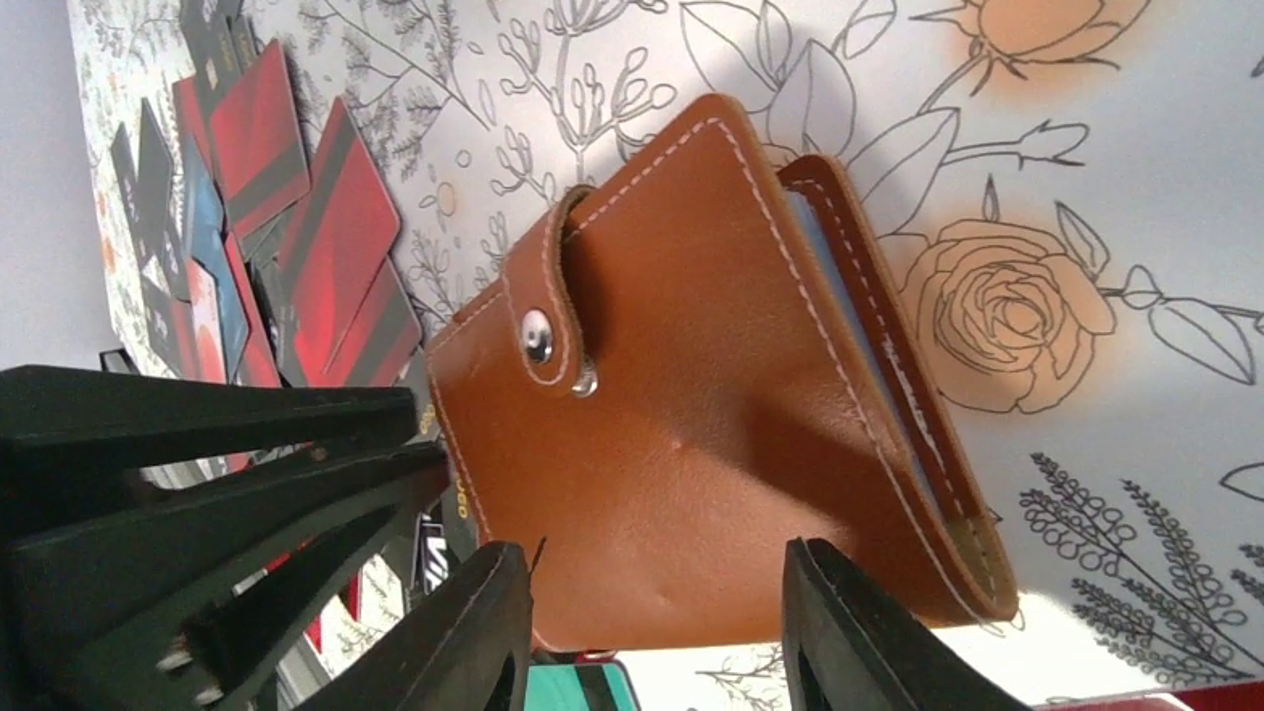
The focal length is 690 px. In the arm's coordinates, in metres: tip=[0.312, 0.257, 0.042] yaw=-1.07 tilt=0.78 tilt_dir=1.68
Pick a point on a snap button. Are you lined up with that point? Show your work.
Snap button: pixel (536, 331)
Spot straight below the gripper: (745, 532)
Gap right in the picture: about -0.038 m
Gap up in the picture: about 0.029 m
Picture right, in the arm's axes = (cos(yaw), sin(yaw)) = (cos(-1.07), sin(-1.07)) = (0.480, -0.877)
Picture up, in the arm's axes = (-sin(yaw), cos(yaw)) = (0.877, 0.480)
Move = gap right * picture right + gap up * picture up = -0.038 * (0.480, -0.877) + 0.029 * (0.877, 0.480) = (0.007, 0.047) m
Target = tip + move = (0.312, 0.257) + (0.007, 0.047) = (0.319, 0.304) m
Length of the move = sqrt(0.007^2 + 0.047^2) = 0.048 m
Lined up (within 0.02 m)? 0.048 >= 0.02, so no
